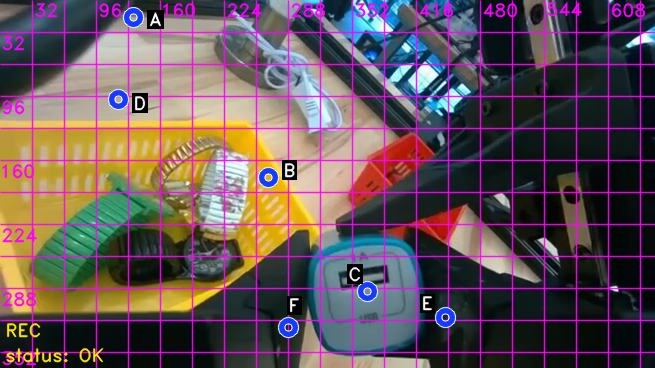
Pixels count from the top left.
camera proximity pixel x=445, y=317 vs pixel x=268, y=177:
pixel x=445, y=317
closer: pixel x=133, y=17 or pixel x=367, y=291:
pixel x=367, y=291
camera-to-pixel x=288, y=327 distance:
68 mm
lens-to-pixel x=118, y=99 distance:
266 mm
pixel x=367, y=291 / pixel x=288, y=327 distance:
24 mm
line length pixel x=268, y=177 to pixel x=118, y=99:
145 mm
